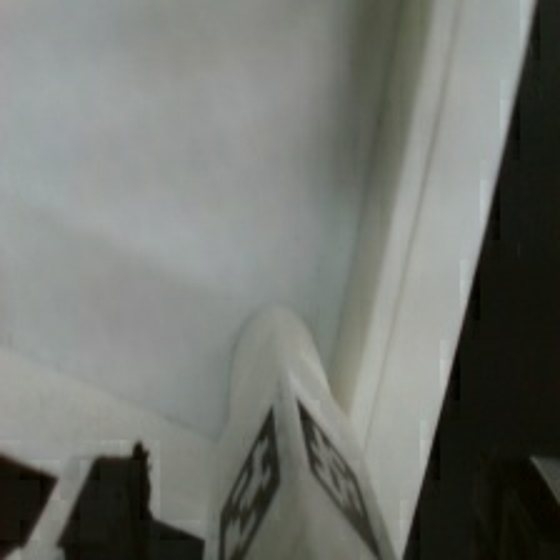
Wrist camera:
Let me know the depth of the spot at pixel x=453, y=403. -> From the viewpoint of this photo, the spot at pixel x=453, y=403 is 15.7 centimetres away.
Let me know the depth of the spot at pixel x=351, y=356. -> From the viewpoint of this photo, the spot at pixel x=351, y=356 is 13.0 centimetres away.
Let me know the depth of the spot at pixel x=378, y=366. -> From the viewpoint of this photo, the spot at pixel x=378, y=366 is 12.2 centimetres away.
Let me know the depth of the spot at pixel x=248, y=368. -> From the viewpoint of this photo, the spot at pixel x=248, y=368 is 12.5 centimetres away.
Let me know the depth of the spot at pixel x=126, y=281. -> From the viewpoint of this photo, the spot at pixel x=126, y=281 is 13.7 centimetres away.
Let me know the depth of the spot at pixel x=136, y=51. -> From the viewpoint of this photo, the spot at pixel x=136, y=51 is 12.7 centimetres away.
